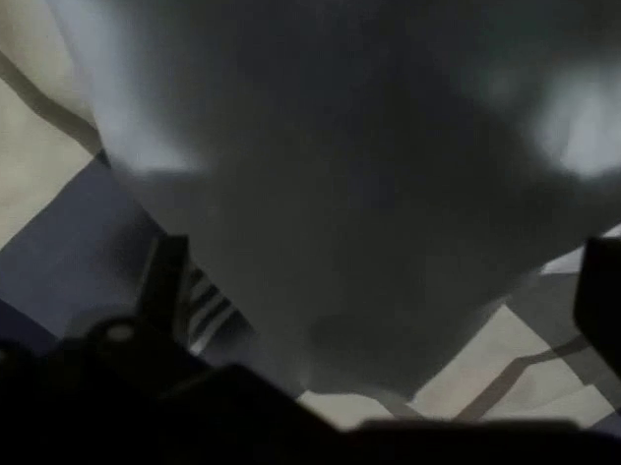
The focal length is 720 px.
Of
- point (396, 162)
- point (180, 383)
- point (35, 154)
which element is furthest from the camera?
point (35, 154)

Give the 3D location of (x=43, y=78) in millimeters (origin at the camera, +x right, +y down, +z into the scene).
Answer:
(-98, -57, 255)

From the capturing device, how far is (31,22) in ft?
0.805

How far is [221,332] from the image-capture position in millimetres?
332

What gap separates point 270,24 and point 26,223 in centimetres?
15.2

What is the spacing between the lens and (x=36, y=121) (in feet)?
0.858

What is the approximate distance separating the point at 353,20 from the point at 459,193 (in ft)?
0.187

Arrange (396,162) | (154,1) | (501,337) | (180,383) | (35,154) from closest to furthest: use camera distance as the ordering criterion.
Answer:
1. (180,383)
2. (154,1)
3. (396,162)
4. (35,154)
5. (501,337)

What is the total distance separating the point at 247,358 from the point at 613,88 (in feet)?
0.667

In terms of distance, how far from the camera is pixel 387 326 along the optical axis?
22.0 cm

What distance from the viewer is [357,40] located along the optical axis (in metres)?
0.186

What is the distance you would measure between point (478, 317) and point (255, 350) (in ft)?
0.462

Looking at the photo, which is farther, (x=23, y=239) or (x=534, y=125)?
(x=23, y=239)

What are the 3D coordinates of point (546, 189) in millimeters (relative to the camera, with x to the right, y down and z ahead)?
(66, -12, 210)

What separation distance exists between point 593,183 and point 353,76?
0.076 m

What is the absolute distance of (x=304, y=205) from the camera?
0.663 feet

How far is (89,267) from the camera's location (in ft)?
0.978

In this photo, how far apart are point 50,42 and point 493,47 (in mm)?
154

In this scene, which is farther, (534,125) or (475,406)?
(475,406)

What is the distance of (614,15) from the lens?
20.2 centimetres

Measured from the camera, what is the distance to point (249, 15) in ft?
0.588

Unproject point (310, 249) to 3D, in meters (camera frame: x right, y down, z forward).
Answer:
(0.000, 0.005, 0.207)
